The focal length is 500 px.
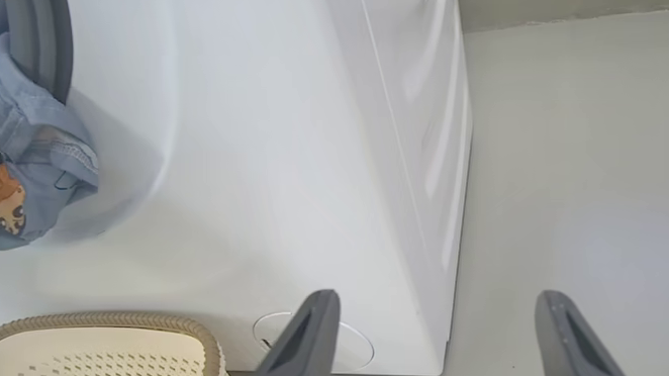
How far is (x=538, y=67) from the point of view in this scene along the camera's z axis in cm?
74.4

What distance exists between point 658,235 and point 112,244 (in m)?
0.478

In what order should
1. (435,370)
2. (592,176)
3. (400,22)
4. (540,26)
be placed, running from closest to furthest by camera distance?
1. (400,22)
2. (435,370)
3. (592,176)
4. (540,26)

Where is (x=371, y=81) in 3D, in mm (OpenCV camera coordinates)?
(20, -55, 259)

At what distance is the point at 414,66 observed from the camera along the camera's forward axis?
34.2cm

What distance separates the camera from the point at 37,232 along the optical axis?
0.317m

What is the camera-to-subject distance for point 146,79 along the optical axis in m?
0.281

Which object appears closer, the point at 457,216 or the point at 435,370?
the point at 435,370

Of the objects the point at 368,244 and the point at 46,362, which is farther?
the point at 46,362

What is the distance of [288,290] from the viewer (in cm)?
35.2

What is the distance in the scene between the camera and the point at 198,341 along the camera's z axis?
1.226ft

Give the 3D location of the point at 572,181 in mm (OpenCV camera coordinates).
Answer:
(277, -9, 538)

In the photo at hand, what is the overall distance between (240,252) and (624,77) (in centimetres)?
62.1

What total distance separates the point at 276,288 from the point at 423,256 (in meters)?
0.106

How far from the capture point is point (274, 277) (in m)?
0.347

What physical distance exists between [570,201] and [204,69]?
42.3 cm

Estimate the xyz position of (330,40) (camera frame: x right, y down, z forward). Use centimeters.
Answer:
(0.0, -6.4, 22.3)

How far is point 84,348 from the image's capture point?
453mm

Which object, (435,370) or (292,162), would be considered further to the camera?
(435,370)

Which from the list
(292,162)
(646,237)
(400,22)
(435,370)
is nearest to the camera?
(292,162)

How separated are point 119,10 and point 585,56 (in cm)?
69.2

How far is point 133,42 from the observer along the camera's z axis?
10.61 inches

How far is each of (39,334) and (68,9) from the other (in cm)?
30.7
